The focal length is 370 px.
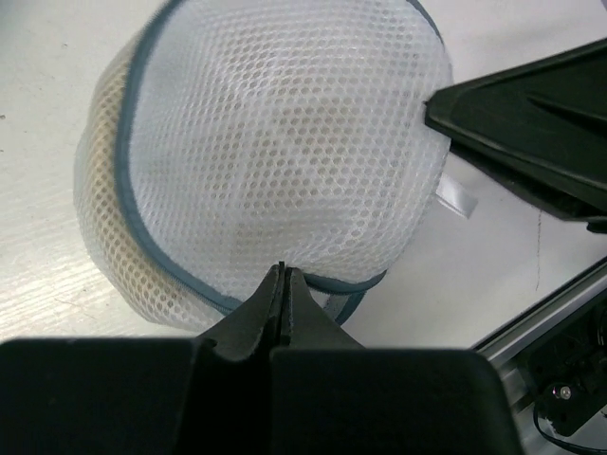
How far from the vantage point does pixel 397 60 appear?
0.148 meters

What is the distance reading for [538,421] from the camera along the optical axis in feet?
0.959

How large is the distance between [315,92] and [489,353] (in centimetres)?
25.7

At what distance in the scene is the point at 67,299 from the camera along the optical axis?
0.226 m

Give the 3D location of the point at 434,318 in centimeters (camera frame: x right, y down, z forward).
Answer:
(10.4, 7.0, 29.0)

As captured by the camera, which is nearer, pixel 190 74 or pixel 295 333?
pixel 295 333

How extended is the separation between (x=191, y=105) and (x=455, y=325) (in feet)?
0.825

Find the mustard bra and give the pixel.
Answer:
[102, 232]

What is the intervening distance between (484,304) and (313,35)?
253 mm

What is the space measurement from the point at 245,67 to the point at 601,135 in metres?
0.139

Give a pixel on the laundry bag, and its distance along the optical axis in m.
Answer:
(285, 142), 0.152 m

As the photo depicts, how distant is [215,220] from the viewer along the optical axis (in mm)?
160

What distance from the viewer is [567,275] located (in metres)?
0.334

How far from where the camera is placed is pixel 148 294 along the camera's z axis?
0.167 meters

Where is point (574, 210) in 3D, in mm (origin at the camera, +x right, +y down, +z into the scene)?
(112, -8, 151)

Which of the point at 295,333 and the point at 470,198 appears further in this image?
the point at 470,198

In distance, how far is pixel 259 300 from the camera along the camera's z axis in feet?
0.345

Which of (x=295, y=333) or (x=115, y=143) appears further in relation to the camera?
(x=115, y=143)

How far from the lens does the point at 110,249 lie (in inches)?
6.72
